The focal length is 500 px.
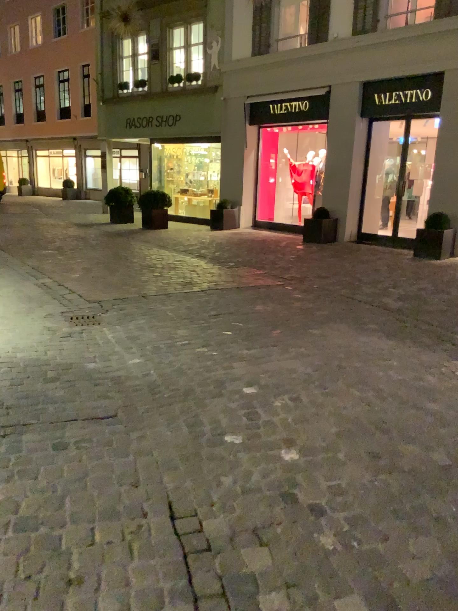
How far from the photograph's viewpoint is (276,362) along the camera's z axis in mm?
3568

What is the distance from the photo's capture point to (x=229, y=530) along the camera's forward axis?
74.9 inches

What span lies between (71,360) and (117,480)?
1.49m

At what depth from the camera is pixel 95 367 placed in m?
3.39

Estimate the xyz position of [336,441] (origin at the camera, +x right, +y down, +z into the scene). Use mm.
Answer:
(543, 715, 2525)

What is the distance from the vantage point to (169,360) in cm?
357

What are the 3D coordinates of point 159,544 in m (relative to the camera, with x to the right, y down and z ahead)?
(-0.25, 0.88, 1.82)

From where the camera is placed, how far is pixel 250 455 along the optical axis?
7.87 ft

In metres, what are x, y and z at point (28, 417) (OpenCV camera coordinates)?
(-1.05, 0.63, 2.65)

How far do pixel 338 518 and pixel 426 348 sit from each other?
2382 mm

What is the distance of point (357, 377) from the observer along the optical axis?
11.0ft

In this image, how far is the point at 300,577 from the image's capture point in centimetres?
168

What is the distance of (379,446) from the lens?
8.18ft

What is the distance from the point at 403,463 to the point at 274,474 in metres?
0.62

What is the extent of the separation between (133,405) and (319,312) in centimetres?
254

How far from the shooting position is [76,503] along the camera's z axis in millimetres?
2004

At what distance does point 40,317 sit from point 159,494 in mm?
2802

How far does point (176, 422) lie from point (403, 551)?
1302 mm
